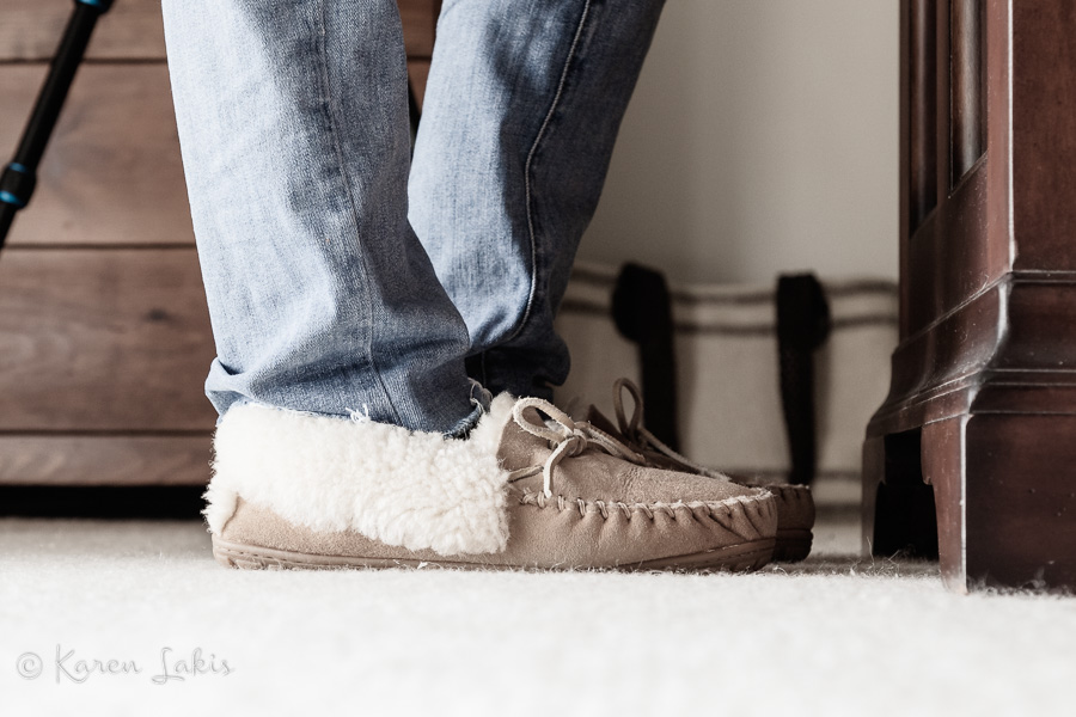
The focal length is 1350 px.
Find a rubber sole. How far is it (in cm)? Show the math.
Position in the image: (299, 559)
Endpoints: (213, 555), (768, 559)
Size in pixels = √((768 − 213)² + (559 − 555)²) = 555 px
True size ≈ 26.3 cm
Distance = focal length × true size ÷ size in pixels = 1350 × 26.3 ÷ 555 = 64.0 cm
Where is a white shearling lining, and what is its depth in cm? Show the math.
Position in the image: (365, 477)
Endpoints: (214, 460), (503, 494)
Size in pixels = √((503 − 214)² + (494 − 460)²) = 291 px
True size ≈ 13.5 cm
Distance = focal length × true size ÷ size in pixels = 1350 × 13.5 ÷ 291 = 62.6 cm
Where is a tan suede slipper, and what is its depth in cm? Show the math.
Position in the image: (469, 500)
Endpoints: (211, 485), (775, 514)
Size in pixels = √((775 − 211)² + (514 − 485)²) = 565 px
True size ≈ 26.5 cm
Distance = focal length × true size ÷ size in pixels = 1350 × 26.5 ÷ 565 = 63.3 cm
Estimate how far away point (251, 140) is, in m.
0.611
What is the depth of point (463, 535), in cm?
62.4
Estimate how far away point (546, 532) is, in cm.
63.3
